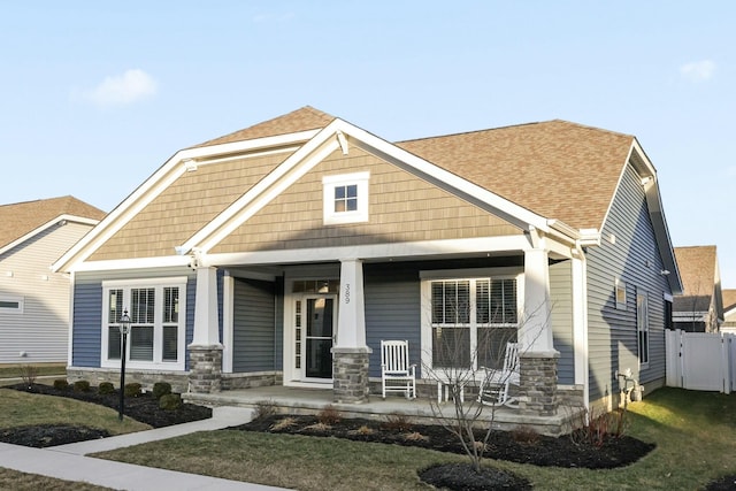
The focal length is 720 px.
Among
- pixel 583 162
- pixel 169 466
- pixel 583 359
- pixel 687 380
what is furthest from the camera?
pixel 687 380

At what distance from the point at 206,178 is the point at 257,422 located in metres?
6.59

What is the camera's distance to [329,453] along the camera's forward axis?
9055 mm

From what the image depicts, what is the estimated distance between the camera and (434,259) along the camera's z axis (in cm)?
1281

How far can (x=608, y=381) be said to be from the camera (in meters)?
13.7

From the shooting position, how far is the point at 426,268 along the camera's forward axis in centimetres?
1344

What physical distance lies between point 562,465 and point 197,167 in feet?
35.9

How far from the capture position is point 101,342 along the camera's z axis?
16375mm

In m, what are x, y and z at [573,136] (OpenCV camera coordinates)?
(4.59, -2.44, 16.00)

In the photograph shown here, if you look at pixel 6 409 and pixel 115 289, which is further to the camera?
pixel 115 289

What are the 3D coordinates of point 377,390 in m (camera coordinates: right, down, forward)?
(0.19, 2.76, 13.63)

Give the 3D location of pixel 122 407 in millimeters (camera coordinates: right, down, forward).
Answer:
(-3975, 2625, 11586)

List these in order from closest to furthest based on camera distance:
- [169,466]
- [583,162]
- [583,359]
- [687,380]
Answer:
[169,466], [583,359], [583,162], [687,380]

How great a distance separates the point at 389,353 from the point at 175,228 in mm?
5888

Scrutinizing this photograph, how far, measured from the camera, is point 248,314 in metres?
15.0

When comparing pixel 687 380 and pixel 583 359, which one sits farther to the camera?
pixel 687 380

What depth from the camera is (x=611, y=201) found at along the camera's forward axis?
1259 cm

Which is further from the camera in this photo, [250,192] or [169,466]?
[250,192]

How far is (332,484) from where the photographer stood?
7.54m

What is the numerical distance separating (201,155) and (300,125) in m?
2.40

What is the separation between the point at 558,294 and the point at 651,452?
3.13m

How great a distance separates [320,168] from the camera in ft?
42.4

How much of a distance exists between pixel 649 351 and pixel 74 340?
14.1 metres
